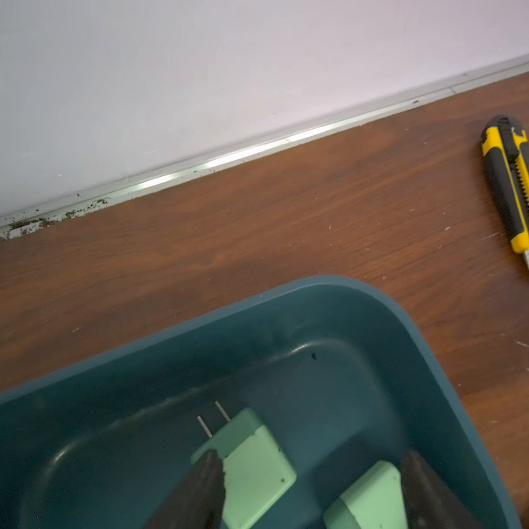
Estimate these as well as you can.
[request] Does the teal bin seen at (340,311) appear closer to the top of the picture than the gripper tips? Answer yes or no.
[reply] yes
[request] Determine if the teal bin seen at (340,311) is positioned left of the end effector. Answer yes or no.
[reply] no
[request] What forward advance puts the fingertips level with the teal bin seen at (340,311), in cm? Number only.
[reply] 9.2
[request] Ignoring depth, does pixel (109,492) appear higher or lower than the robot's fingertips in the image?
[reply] lower
